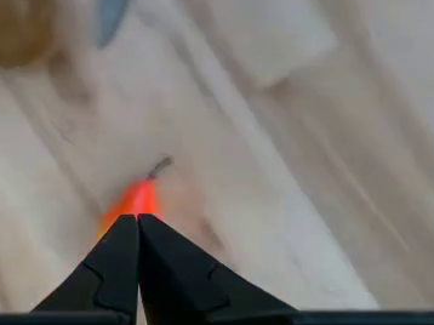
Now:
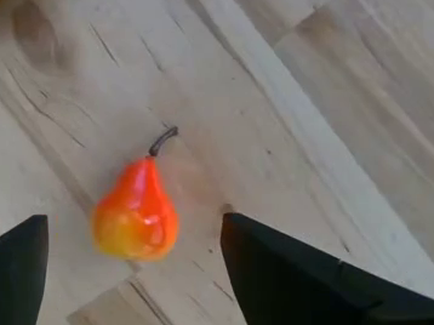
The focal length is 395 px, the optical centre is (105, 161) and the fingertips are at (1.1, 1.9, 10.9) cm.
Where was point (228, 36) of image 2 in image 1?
[214, 91]
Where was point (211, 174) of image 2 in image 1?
[195, 195]
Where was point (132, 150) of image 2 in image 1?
[135, 173]
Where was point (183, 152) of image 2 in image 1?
[175, 177]
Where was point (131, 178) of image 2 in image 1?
[133, 196]
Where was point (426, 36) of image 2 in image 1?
[360, 106]
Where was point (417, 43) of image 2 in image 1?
[354, 109]
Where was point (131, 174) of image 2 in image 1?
[134, 192]
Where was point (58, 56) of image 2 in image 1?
[83, 97]
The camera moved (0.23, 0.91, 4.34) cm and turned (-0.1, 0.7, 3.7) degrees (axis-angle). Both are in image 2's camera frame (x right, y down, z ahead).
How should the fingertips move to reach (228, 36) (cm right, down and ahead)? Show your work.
Same point in image 1: (214, 91)
Lens distortion: small
Without the rotation = (214, 91) rotated by (0.1, -0.7, -3.7) degrees = (204, 84)
Disparity in y = 84 − 36 = 48 px
Pixels from centre = 84 − 161 = -77 px
Depth = (focal length × move down − pixels from centre × move ahead) / disparity = (395 × 0.91 − (-77) × 4.34) / 48 = (359.45 − (-334.18)) / 48 = 693.63 / 48 = 14.5 cm
Right of the camera = (x − centre x) × depth / focal length = (228 − 105) × 14.5 / 395 = 4.5 cm
Down from the camera = (y − centre y) × depth / focal length = (36 − 161) × 14.5 / 395 = -4.6 cm
From the fingertips = (right, down, depth) − fingertips = (4.5, -4.6, 14.5) − (1.1, 1.9, 10.9) = (3.4, -6.5, 3.6) cm
Between the fingers? no
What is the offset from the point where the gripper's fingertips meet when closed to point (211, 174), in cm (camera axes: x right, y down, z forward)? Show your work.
Same point in image 1: (195, 195)
Lens distortion: small
Without the rotation = (195, 195) rotated by (0.1, -0.7, -3.7) degrees = (192, 189)
Disparity in x = 192 − 211 = -19 px
Pixels from centre = 192 − 105 = 87 px
Depth = (focal length × move right − pixels from centre × move ahead) / disparity = (395 × 0.23 − 87 × 4.34) / (-19) = (90.85 − 377.58) / (-19) = -286.73 / (-19) = 15.1 cm
Right of the camera = (x − centre x) × depth / focal length = (211 − 105) × 15.1 / 395 = 4.1 cm
Down from the camera = (y − centre y) × depth / focal length = (174 − 161) × 15.1 / 395 = 0.5 cm
From the fingertips = (right, down, depth) − fingertips = (4.1, 0.5, 15.1) − (1.1, 1.9, 10.9) = (3.0, -1.4, 4.2) cm
Between the fingers? no
